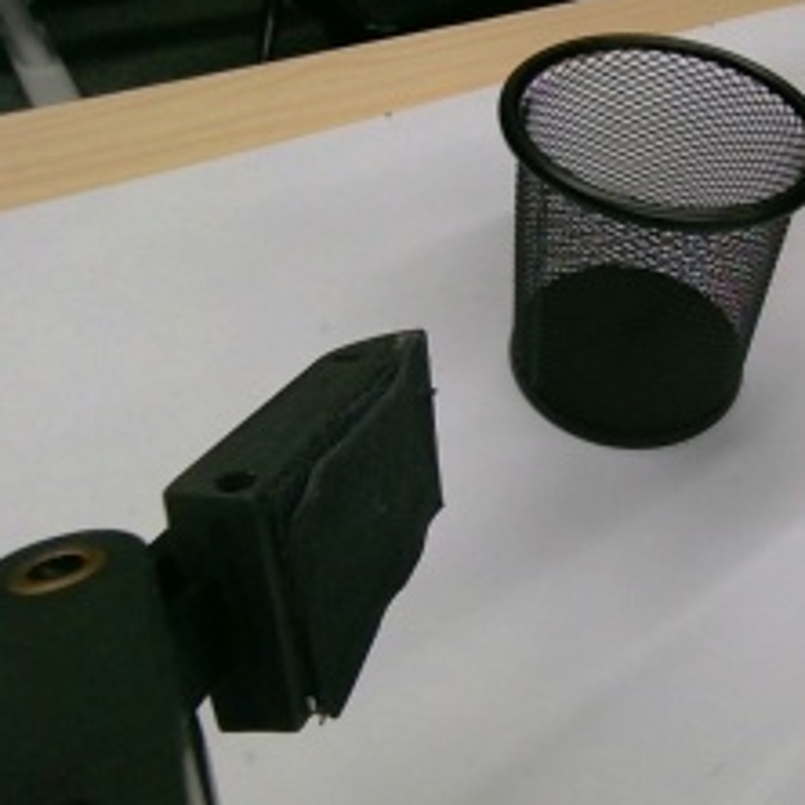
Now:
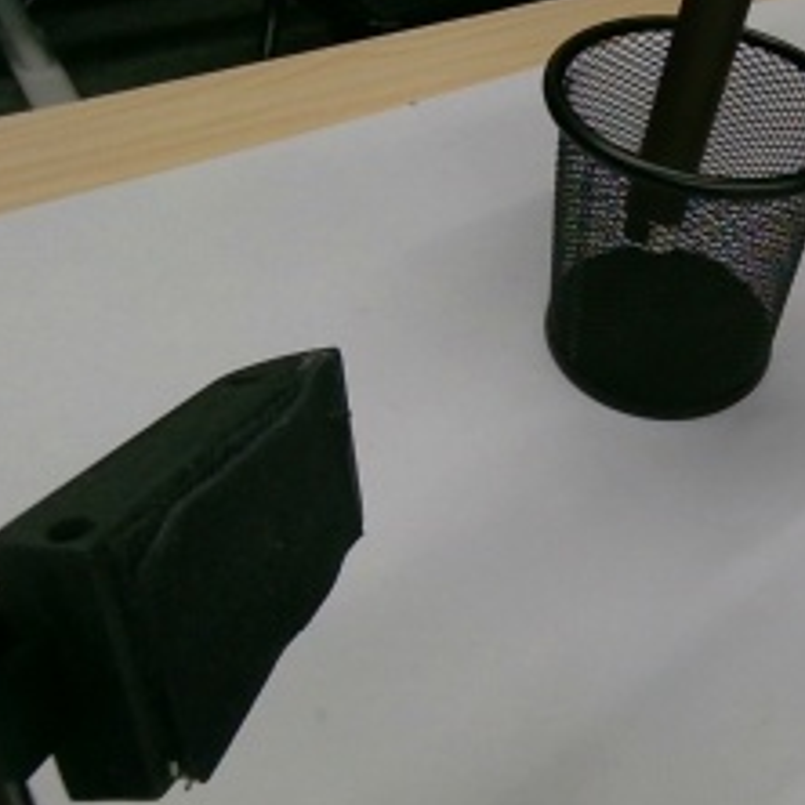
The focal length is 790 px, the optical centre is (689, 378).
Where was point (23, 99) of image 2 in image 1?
[23, 96]
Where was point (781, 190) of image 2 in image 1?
[745, 219]
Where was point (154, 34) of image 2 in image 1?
[156, 33]
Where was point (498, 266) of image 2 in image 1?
[467, 285]
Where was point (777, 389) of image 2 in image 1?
[747, 418]
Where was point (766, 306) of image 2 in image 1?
[736, 330]
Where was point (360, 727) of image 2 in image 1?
[293, 771]
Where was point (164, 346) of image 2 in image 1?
[117, 364]
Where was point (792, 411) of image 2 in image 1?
[763, 441]
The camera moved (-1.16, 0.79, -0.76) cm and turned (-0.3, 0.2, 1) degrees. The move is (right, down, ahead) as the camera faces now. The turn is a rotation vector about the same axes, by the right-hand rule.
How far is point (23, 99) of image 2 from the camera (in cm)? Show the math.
In image 1: (23, 96)
Lens distortion: small
Corrected for the turn = (23, 96) rotated by (0.3, -0.2, -1) degrees = (12, 102)
Disparity in x = 12 - 23 = -11 px
Pixels from centre = 12 - 689 = -677 px
Depth = (focal length * move right - pixels from centre * move ahead) / disparity = (790 * (-1.16) - (-677) * (-0.76)) / (-11) = (-916.4 - 514.52) / (-11) = -1430.92 / (-11) = 130.1 cm
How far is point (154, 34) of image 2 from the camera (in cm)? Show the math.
In image 1: (156, 33)
Lens distortion: small
Corrected for the turn = (156, 33) rotated by (0.3, -0.2, -1) degrees = (145, 37)
Disparity in x = 145 - 154 = -9 px, too small to triangulate
Depth ~ 150.4 cm
